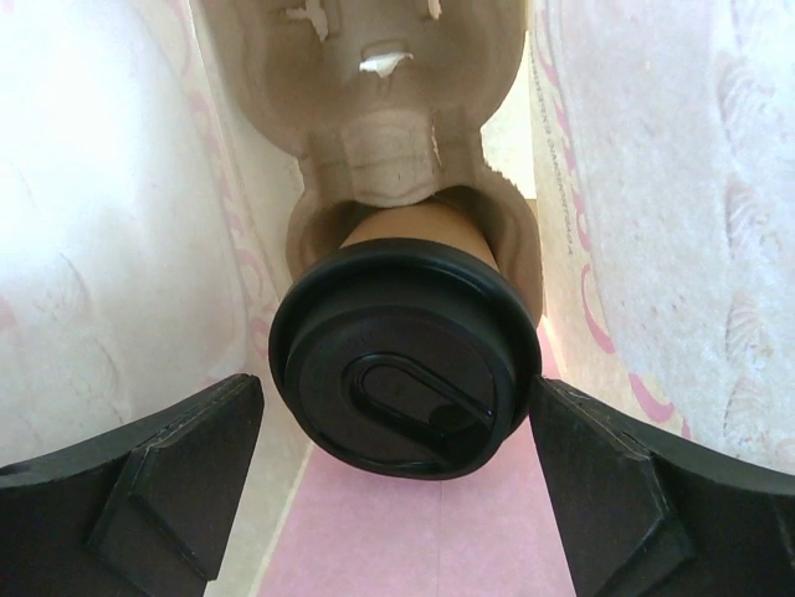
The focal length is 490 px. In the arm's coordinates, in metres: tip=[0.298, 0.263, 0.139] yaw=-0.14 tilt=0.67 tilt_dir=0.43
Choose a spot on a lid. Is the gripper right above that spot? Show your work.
Lid: at (406, 353)
Where the gripper would land: (385, 358)
Gap right in the image ≈ -0.008 m (measured in the arm's xy plane; from this camera angle, the point appears right of the landing spot)
Gap up in the image ≈ 0.018 m
Image right, in the arm's axes = (cos(yaw), sin(yaw)) = (cos(-0.14), sin(-0.14)) = (0.990, -0.140)
Image up, in the arm's axes = (-sin(yaw), cos(yaw)) = (0.140, 0.990)
Move = gap right * image right + gap up * image up = -0.008 * (0.990, -0.140) + 0.018 * (0.140, 0.990) = (-0.005, 0.019) m
Goal = tip + move = (0.298, 0.263) + (-0.005, 0.019) = (0.293, 0.282) m
Distance to move = sqrt((-0.005)^2 + 0.019^2) = 0.01965 m
Lined up (within 0.02 m)? 0.01965 < 0.02, so yes
